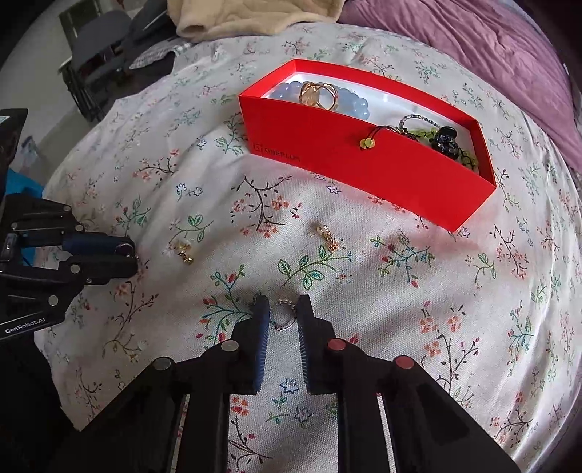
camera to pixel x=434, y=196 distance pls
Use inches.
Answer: 4.7 in
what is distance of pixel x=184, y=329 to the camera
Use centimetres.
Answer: 11.3 cm
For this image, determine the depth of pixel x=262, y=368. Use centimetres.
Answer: 7.6 cm
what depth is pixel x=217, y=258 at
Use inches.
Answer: 5.3 in
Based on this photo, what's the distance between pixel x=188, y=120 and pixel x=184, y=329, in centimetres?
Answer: 21.2 cm
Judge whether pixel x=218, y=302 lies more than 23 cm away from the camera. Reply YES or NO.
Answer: NO
